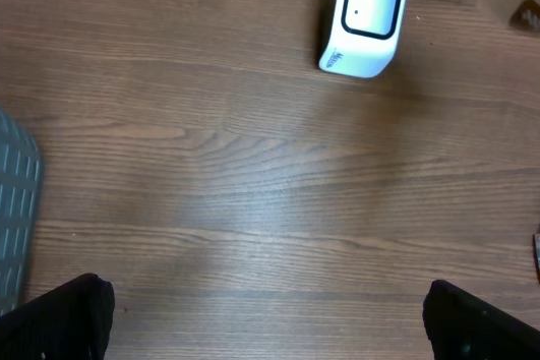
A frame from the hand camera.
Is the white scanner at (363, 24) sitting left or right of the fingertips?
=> Right
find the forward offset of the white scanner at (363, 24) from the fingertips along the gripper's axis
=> 37.9 centimeters
